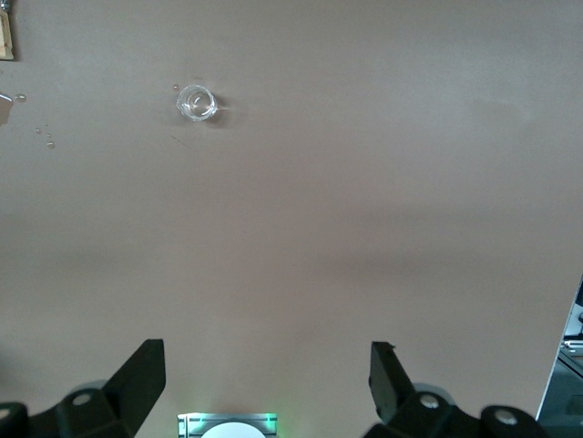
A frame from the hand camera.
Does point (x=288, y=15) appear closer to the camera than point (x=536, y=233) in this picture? Yes
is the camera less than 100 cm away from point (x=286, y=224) Yes
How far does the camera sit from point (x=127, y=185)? Roughly 57.0 cm
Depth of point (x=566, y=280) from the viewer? Roughly 68.9 cm
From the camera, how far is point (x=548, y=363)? Roughly 74.0 cm
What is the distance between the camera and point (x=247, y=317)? Roughly 65.2 cm
